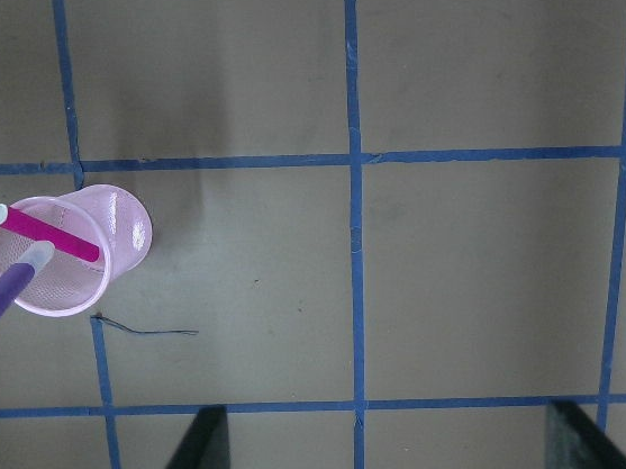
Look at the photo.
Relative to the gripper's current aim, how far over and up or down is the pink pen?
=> Shift 24.6 centimeters left and 4.3 centimeters up.
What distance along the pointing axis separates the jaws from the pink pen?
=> I'd say 19.9 centimeters.
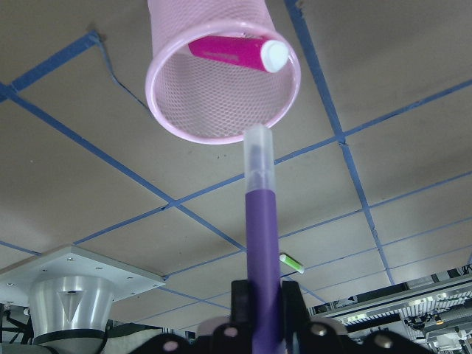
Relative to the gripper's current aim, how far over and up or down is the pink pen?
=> Shift 0.1 centimeters left and 11.5 centimeters up.
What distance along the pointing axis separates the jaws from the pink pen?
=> I'd say 1.4 centimeters.
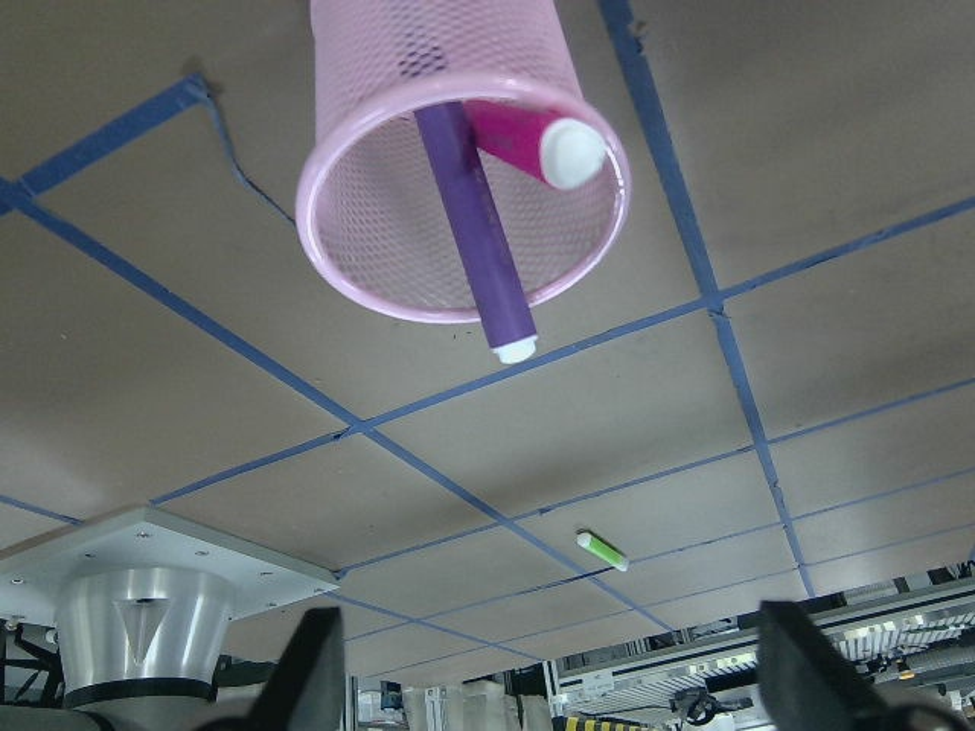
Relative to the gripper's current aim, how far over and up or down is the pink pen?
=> Shift 0.2 centimeters right and 10.5 centimeters up.
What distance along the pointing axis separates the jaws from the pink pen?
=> I'd say 0.6 centimeters.
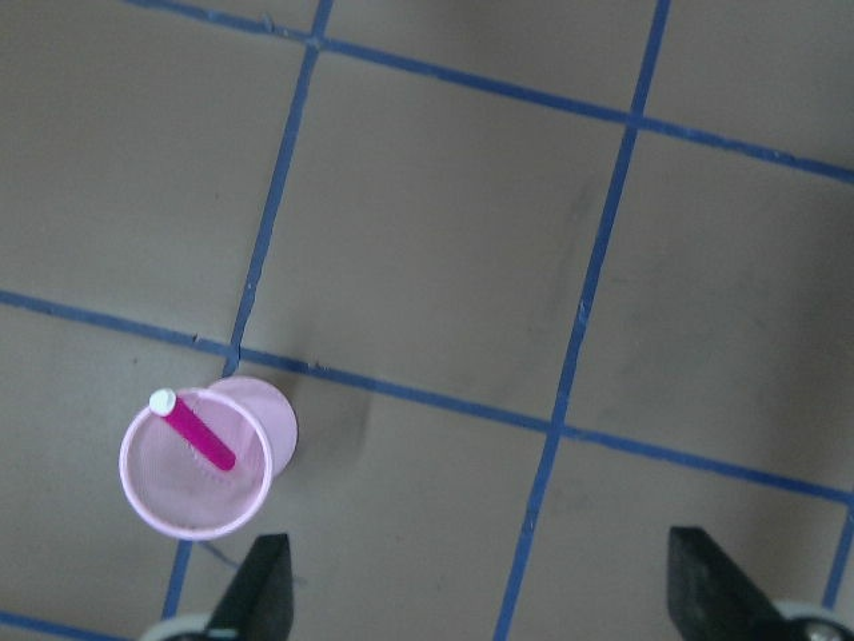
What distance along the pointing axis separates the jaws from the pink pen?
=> I'd say 18.4 centimeters.
